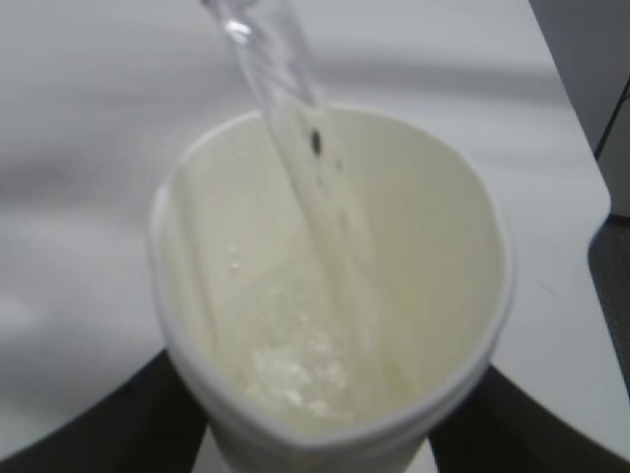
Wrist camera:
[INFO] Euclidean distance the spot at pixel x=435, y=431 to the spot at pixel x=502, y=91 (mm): 343
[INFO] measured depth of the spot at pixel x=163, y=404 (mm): 84
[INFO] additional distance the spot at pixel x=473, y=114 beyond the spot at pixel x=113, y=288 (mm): 129
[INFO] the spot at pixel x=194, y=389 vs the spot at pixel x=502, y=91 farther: spot at pixel x=502, y=91
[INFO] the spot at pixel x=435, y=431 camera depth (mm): 110
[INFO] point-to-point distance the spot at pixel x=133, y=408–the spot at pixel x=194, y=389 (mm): 21
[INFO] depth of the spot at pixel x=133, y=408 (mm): 80
